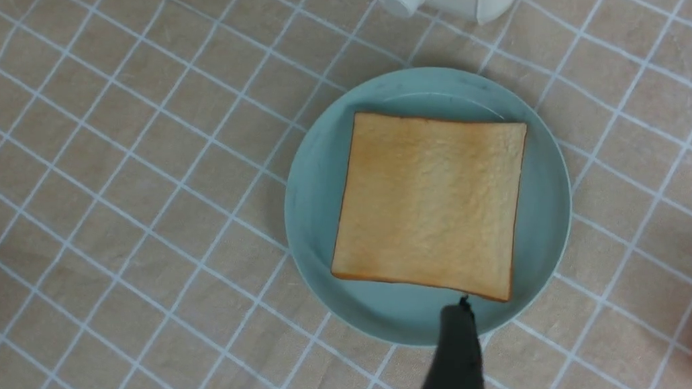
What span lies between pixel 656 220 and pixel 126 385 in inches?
14.45

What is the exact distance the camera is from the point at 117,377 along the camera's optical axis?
0.425 metres

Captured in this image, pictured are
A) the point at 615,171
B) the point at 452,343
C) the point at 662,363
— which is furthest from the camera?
the point at 615,171

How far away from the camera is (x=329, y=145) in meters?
0.426

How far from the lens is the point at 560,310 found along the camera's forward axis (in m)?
0.378

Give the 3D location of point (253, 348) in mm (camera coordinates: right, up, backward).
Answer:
(-62, -103, -411)

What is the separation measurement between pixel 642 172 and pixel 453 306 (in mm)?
152

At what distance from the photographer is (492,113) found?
41.1 centimetres

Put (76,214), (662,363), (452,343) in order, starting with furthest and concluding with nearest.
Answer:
(76,214)
(662,363)
(452,343)

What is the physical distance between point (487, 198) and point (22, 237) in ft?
1.113

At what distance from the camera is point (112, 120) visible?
474mm

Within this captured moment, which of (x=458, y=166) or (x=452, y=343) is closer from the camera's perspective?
(x=452, y=343)

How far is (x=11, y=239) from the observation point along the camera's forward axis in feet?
1.531

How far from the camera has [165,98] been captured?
0.469 meters

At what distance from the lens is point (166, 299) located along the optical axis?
0.431 m

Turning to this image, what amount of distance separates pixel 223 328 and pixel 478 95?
0.772ft

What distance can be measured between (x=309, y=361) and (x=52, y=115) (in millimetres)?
277

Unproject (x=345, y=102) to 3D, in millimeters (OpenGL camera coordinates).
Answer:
(0, 64, -421)

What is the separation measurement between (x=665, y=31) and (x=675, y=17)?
1.3cm

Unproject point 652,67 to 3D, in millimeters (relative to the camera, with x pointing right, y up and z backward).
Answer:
(207, 86, -404)

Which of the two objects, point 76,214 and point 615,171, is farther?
point 76,214

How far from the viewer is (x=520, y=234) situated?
1.283 ft
